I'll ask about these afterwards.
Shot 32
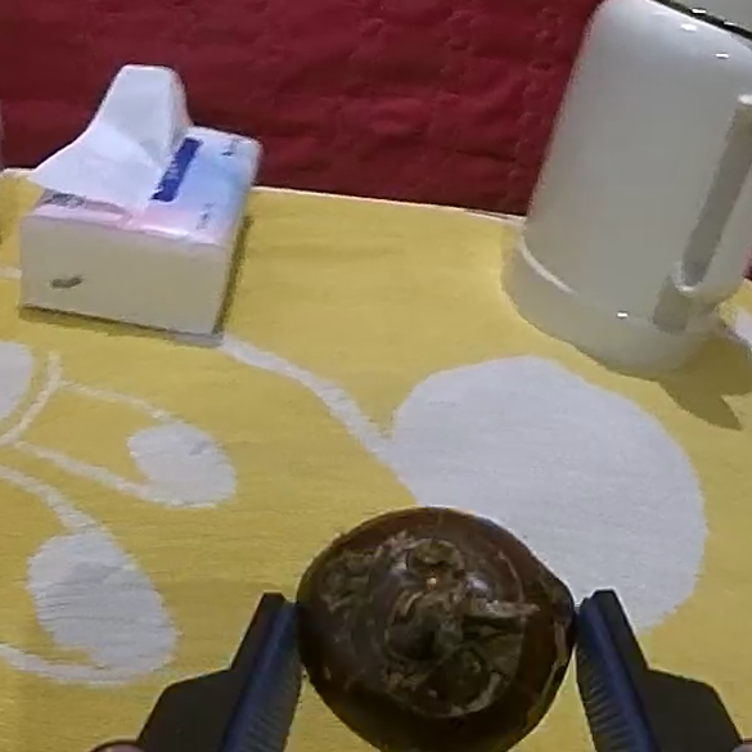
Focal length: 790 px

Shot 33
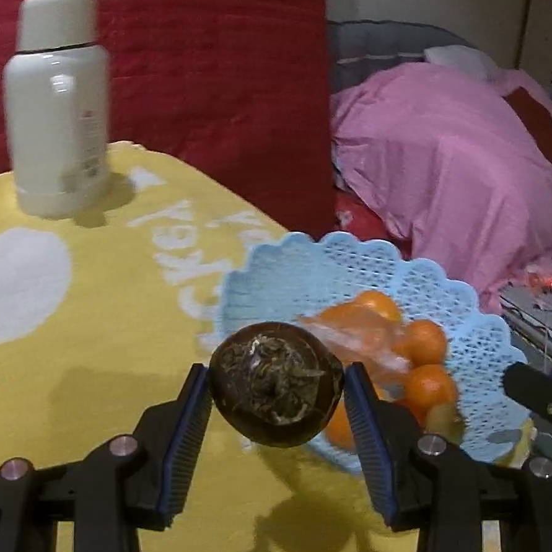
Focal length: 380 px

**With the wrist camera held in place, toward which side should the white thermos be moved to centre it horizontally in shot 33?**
right

